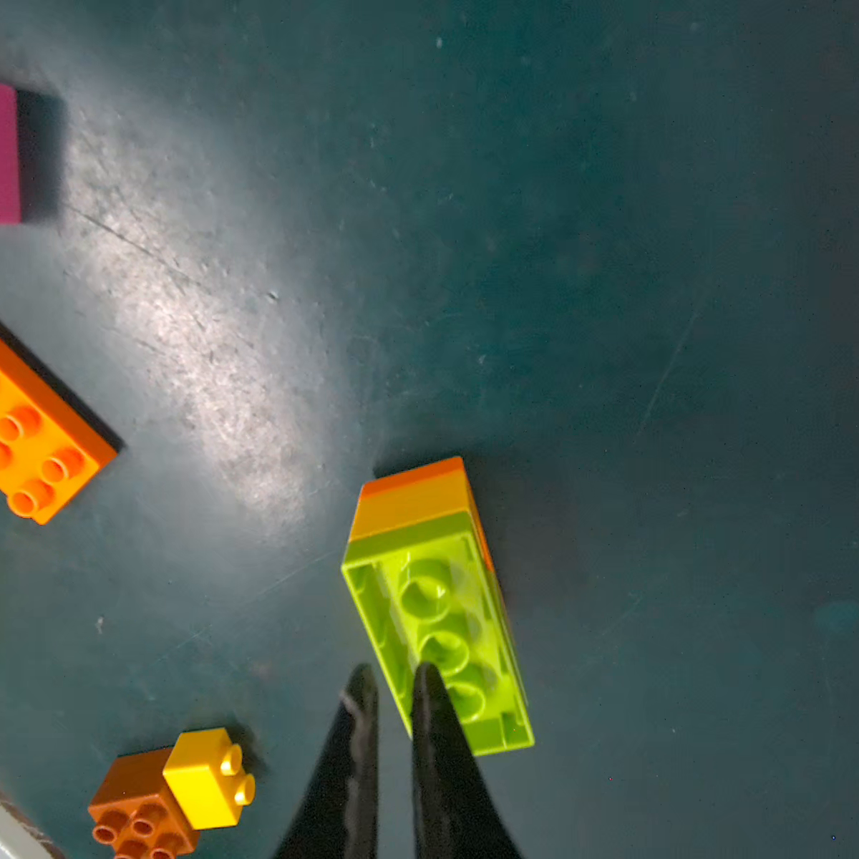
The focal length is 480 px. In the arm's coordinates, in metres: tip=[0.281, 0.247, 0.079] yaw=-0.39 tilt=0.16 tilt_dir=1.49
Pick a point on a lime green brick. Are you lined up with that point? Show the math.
Lime green brick: pixel (436, 625)
Spot straight below the gripper: (394, 602)
Error right in the picture ≈ 0.010 m
Error up in the picture ≈ -0.004 m
Picture right, in the arm's axes = (cos(yaw), sin(yaw)) = (cos(-0.39), sin(-0.39)) = (0.925, -0.380)
Picture up, in the arm's axes = (-sin(yaw), cos(yaw)) = (0.380, 0.925)
Move = error right · picture right + error up · picture up = 0.010 · (0.925, -0.380) + (-0.004) · (0.380, 0.925) = (0.008, -0.007) m
New position = tip + move = (0.281, 0.247) + (0.008, -0.007) = (0.289, 0.240) m
Length of the move = √(0.008² + (-0.007)²) = 0.011 m
Lined up (within 0.02 m)? 0.011 < 0.02, so yes
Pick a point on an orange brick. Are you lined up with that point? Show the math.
Orange brick: pixel (409, 500)
Spot straight below the gripper: (394, 602)
Error right in the picture ≈ 0.003 m
Error up in the picture ≈ 0.016 m
Picture right, in the arm's axes = (cos(yaw), sin(yaw)) = (cos(-0.39), sin(-0.39)) = (0.925, -0.380)
Picture up, in the arm's axes = (-sin(yaw), cos(yaw)) = (0.380, 0.925)
Move = error right · picture right + error up · picture up = 0.003 · (0.925, -0.380) + 0.016 · (0.380, 0.925) = (0.009, 0.014) m
New position = tip + move = (0.281, 0.247) + (0.009, 0.014) = (0.290, 0.261) m
Length of the move = √(0.009² + 0.014²) = 0.017 m
Lined up (within 0.02 m)? 0.017 < 0.02, so yes
